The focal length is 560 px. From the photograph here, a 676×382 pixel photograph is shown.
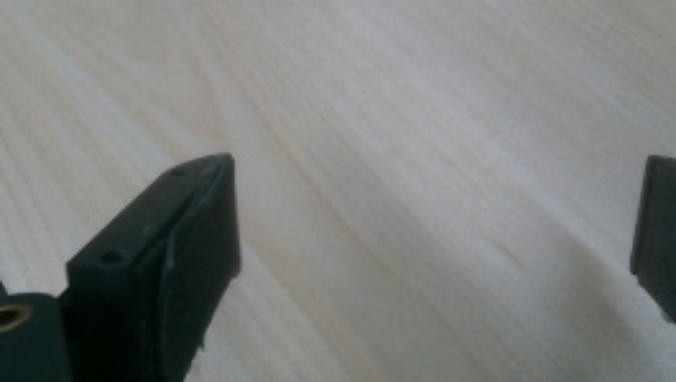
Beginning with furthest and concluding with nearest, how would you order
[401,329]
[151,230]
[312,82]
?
[312,82] → [401,329] → [151,230]

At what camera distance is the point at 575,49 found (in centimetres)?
13.6

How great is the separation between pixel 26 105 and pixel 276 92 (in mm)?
72

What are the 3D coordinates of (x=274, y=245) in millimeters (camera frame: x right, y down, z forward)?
(-15, 13, 135)

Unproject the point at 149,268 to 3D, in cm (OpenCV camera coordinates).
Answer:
(-2.2, 0.9, 6.9)

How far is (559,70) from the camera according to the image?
0.444 ft

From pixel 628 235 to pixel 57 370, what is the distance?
11.3 centimetres

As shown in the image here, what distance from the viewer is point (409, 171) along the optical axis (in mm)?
134

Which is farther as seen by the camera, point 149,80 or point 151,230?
point 149,80

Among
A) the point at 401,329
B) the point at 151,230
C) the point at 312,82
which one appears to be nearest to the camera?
the point at 151,230

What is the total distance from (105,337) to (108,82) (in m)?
0.107

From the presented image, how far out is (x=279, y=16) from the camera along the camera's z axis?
0.507ft

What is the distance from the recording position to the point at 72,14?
0.552 ft

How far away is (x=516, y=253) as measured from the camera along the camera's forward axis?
12.4cm

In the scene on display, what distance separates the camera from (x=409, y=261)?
0.128 metres

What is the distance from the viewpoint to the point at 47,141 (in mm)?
155

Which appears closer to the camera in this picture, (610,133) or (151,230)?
(151,230)

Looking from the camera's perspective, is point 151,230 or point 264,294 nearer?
point 151,230

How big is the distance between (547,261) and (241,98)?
0.087 m

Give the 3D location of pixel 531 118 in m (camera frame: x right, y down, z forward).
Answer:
(0.048, -0.018, 0.133)

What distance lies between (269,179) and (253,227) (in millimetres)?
13

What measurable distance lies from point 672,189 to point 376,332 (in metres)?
0.068

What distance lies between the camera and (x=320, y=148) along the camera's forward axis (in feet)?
0.460
